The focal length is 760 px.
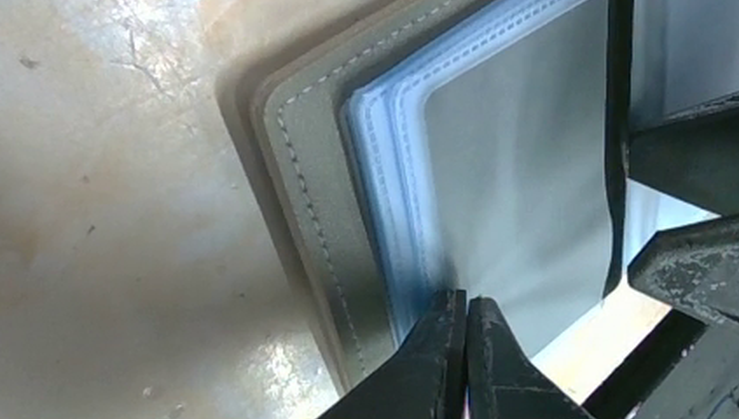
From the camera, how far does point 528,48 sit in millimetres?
133

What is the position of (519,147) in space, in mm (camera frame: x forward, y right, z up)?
(143, 29, 12)

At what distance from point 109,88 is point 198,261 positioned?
0.099 ft

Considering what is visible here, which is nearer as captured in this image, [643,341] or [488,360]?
[488,360]

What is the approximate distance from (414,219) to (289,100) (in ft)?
0.11

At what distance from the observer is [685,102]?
0.17 metres

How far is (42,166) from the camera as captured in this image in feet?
0.32

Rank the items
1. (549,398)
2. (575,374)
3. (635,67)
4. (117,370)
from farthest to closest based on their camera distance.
(575,374), (635,67), (117,370), (549,398)

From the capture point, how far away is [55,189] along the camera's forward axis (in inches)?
3.87

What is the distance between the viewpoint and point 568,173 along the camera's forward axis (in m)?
0.16

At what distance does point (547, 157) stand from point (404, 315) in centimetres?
4.3

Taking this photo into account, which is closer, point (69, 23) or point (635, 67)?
point (69, 23)

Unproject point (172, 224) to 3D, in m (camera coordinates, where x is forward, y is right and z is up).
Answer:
(0.111, -0.028, -0.002)

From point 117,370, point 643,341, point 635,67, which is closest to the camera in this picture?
point 117,370

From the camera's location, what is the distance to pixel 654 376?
0.906 ft

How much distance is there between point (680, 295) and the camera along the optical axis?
0.14m

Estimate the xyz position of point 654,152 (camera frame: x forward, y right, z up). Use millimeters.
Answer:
(165, 65, 13)

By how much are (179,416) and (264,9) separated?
0.07m

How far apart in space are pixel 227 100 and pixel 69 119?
0.02m

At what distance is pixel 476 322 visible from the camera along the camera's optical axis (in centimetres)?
12.4

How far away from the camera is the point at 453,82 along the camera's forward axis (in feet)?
0.41

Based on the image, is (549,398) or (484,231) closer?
(549,398)

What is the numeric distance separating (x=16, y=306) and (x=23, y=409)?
0.052 ft
